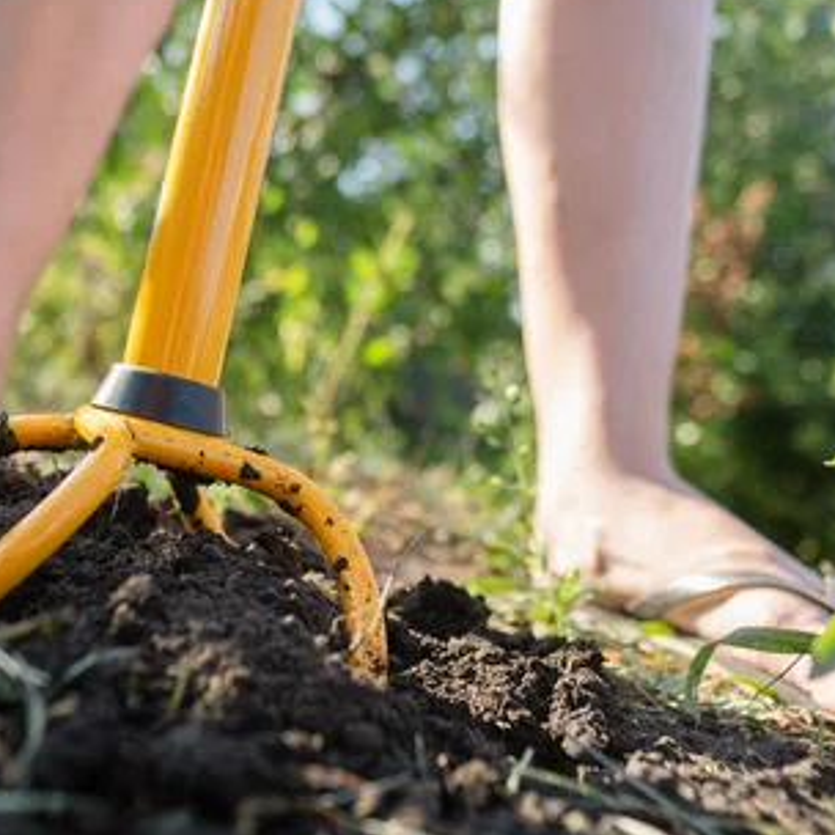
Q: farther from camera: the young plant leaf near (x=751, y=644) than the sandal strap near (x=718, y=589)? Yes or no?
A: No
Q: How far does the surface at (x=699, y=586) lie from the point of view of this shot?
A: Roughly 864 millimetres.
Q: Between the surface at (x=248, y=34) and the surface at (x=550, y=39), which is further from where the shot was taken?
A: Probably the surface at (x=550, y=39).
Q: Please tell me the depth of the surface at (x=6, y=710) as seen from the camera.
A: Somewhere near 518 millimetres.
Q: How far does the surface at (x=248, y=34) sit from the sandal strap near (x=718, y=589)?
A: Straight line: 358 millimetres.
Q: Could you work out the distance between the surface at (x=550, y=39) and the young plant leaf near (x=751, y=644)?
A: My estimate is 396 millimetres.
